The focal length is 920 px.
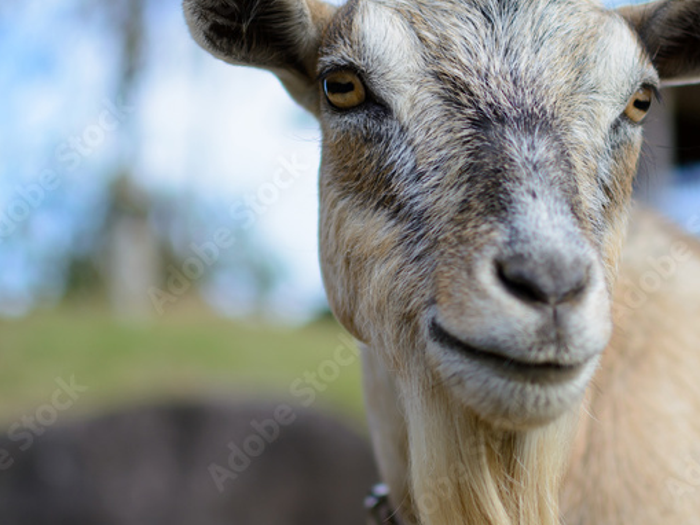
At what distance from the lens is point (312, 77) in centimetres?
296

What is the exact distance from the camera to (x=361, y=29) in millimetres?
2558

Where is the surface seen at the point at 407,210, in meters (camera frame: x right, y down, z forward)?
(0.15, -0.14, 2.42)

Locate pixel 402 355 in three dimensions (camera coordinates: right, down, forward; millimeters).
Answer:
(140, 246, 2449)

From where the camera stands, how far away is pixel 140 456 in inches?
331

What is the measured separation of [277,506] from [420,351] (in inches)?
251

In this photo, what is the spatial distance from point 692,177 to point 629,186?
712 inches

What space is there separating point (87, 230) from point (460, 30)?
24.6m

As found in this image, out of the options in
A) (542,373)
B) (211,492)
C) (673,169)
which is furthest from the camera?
(673,169)

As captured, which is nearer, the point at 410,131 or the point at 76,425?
the point at 410,131

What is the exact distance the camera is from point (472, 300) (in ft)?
6.81

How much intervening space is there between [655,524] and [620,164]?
1.09 m

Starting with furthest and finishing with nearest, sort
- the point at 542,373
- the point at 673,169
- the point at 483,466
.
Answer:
the point at 673,169 → the point at 483,466 → the point at 542,373

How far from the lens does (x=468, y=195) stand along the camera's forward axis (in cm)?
225

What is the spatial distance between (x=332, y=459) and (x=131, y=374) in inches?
200

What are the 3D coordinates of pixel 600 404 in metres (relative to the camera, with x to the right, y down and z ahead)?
(0.81, 0.46, 2.98)

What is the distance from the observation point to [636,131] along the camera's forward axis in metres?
2.69

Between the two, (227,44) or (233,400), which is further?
(233,400)

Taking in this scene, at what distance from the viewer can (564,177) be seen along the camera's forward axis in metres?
2.26

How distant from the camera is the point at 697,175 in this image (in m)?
19.2

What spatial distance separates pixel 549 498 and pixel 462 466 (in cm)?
27

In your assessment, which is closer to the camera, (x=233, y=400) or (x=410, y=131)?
(x=410, y=131)

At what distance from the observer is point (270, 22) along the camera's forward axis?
288cm
